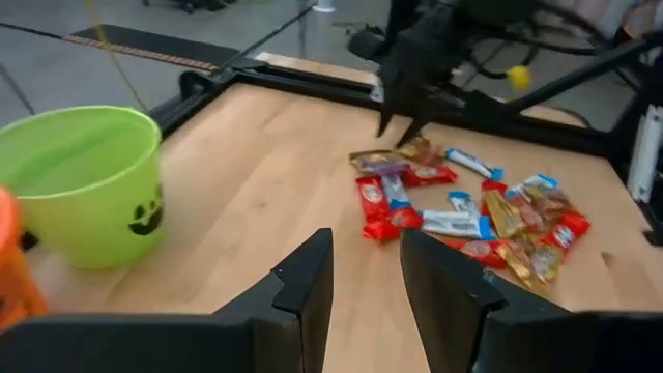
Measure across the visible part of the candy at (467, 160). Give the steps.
True span ≈ 9.1 cm
Edge pixels: (447, 151), (501, 176)
Span in the image = √((501 − 447)² + (176 − 151)²) = 60 px
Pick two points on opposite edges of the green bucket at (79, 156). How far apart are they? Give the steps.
True span ≈ 16.7 cm
Edge pixels: (78, 107), (83, 268)
Span in the image = √((83 − 78)² + (268 − 107)²) = 161 px
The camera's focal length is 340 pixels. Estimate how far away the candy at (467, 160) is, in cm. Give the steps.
Depth = focal length × true span ÷ span in the image = 340 × 9.1 ÷ 60 = 51.6 cm
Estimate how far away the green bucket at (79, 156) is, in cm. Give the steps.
Depth = focal length × true span ÷ span in the image = 340 × 16.7 ÷ 161 = 35.3 cm
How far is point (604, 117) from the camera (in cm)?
263.7
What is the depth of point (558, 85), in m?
0.543
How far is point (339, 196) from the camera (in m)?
0.459
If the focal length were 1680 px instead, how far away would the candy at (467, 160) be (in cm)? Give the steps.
Depth = focal length × true span ÷ span in the image = 1680 × 9.1 ÷ 60 = 254.8 cm
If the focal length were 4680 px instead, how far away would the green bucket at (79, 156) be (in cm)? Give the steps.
Depth = focal length × true span ÷ span in the image = 4680 × 16.7 ÷ 161 = 485.4 cm
